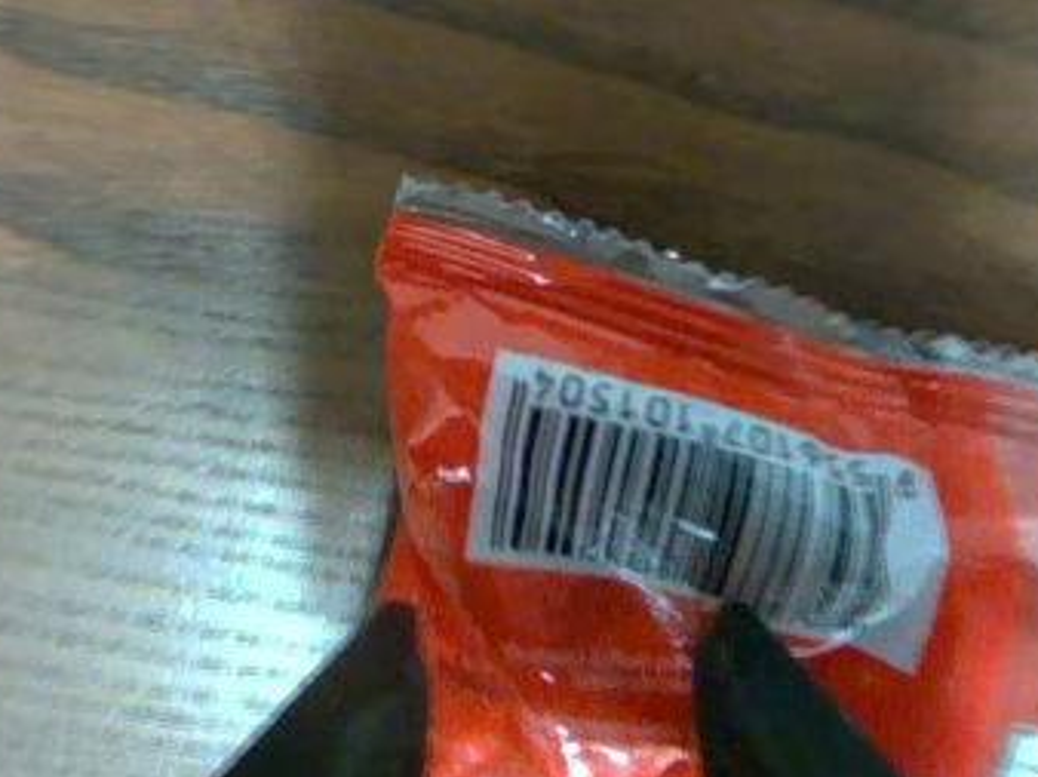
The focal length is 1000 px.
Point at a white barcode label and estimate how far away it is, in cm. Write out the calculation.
Position in the image: (649, 486)
Opposite edges: (480, 452), (944, 569)
Size in pixels = √((944 - 480)² + (569 - 452)²) = 479 px
Physical size ≈ 4.9 cm
Distance = focal length × physical size / size in pixels = 1000 × 4.9 / 479 = 10.2 cm
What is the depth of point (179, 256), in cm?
11.3
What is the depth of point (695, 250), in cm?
11.3
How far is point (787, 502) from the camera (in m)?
0.10
